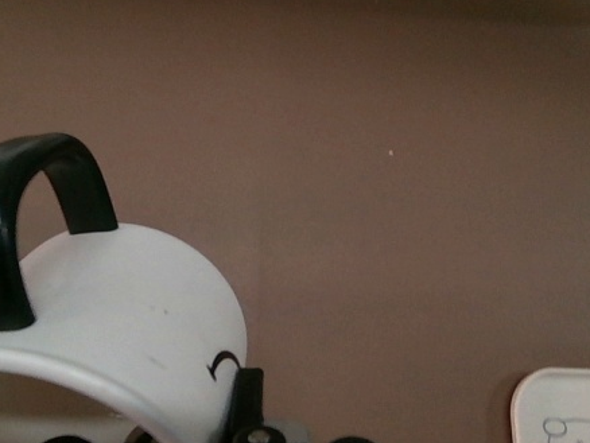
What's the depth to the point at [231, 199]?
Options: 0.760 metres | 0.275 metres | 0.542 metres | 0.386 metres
0.386 metres
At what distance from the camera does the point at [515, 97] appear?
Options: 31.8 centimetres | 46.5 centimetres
46.5 centimetres
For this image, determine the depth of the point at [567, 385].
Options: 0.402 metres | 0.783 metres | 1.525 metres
0.402 metres
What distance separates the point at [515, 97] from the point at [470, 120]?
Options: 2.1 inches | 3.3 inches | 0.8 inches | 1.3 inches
2.1 inches
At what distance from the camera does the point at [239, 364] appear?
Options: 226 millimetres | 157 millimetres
157 millimetres
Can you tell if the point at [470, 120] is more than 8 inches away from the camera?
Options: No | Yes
Yes
